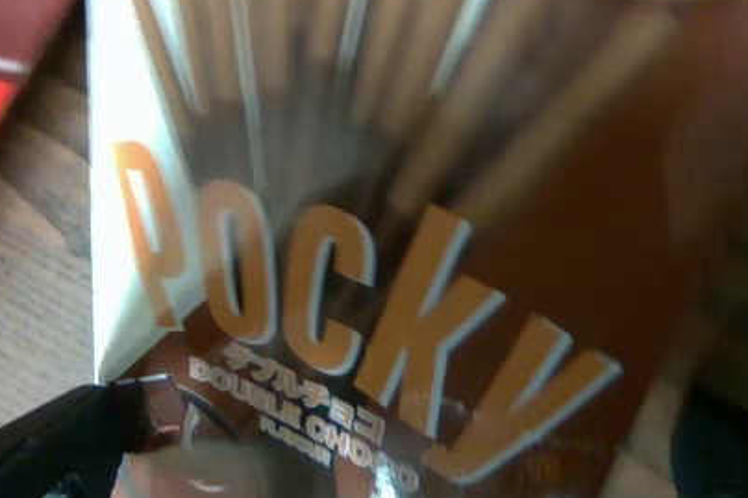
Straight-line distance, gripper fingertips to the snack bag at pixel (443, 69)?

My estimate: 0.060 metres.

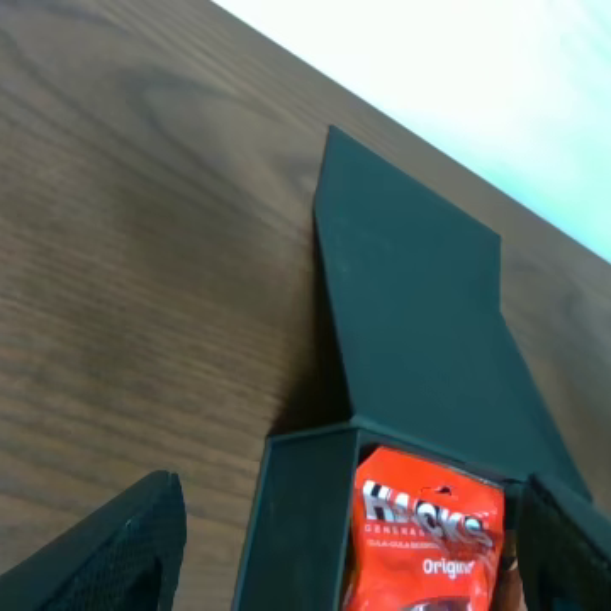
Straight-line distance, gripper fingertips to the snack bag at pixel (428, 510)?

My estimate: 0.215 metres.

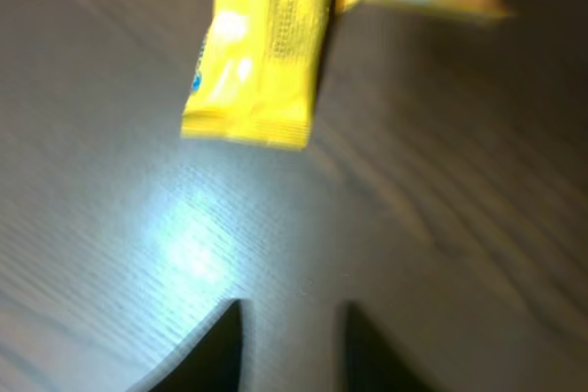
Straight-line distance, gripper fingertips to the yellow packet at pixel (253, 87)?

My estimate: 0.112 metres.

